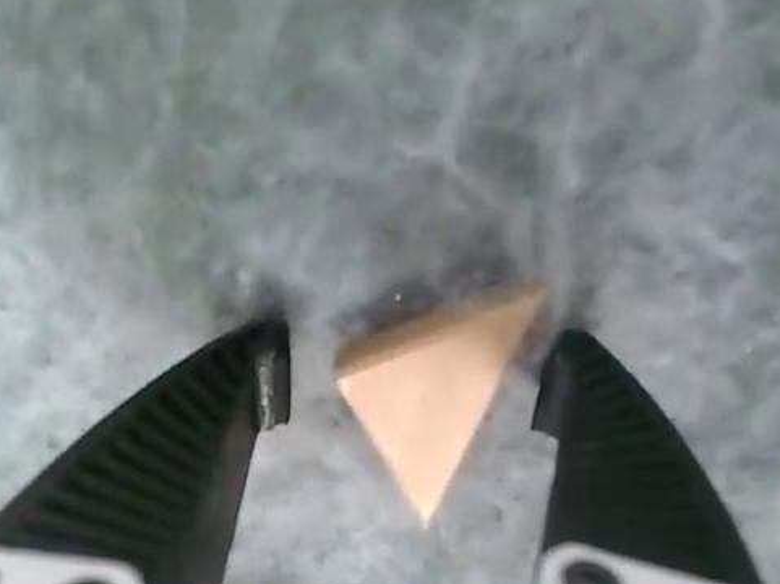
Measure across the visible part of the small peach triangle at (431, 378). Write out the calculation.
Actual size ≈ 2.3 cm
Endpoints: (360, 342), (488, 408)
Size in the image = √((488 - 360)² + (408 - 342)²) = 144 px
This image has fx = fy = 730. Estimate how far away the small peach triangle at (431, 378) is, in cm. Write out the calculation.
Depth = focal length · actual size / size in the image = 730 · 2.3 / 144 = 11.7 cm
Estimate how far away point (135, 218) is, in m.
0.11
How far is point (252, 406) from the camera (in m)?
0.11
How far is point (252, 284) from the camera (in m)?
0.12
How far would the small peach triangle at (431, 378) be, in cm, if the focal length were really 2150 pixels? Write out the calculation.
Depth = focal length · actual size / size in the image = 2150 · 2.3 / 144 = 34.3 cm
